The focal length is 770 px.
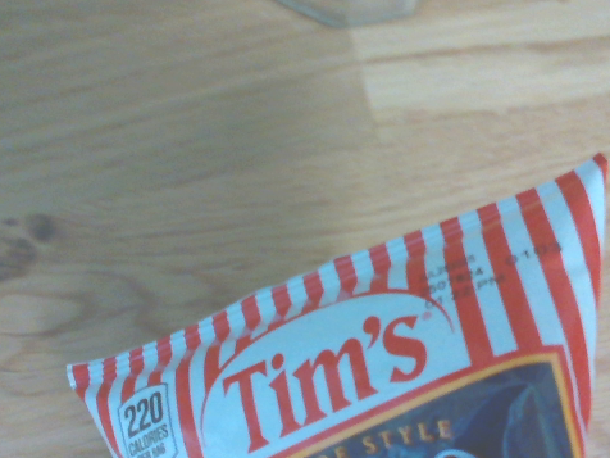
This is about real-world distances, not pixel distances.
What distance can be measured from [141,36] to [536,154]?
131 mm

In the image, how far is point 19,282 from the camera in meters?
0.236

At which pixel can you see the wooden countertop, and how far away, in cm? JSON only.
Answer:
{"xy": [69, 137], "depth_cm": 24.3}

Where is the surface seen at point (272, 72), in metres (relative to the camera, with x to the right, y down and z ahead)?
(-0.010, -0.050, 0.249)

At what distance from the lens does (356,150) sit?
247 millimetres

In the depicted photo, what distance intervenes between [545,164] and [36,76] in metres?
0.163

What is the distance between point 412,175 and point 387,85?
30 mm

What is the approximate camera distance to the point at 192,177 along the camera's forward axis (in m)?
0.243

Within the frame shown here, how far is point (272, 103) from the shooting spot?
248mm

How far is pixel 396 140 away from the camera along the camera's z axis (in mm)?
248

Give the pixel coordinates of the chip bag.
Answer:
(388, 421)

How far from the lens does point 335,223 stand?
0.244 m

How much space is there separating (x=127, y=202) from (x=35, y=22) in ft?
0.213

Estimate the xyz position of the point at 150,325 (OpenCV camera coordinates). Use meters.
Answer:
(-0.047, 0.029, 0.237)

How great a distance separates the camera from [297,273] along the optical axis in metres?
0.243

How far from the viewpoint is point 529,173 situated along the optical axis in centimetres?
25.0
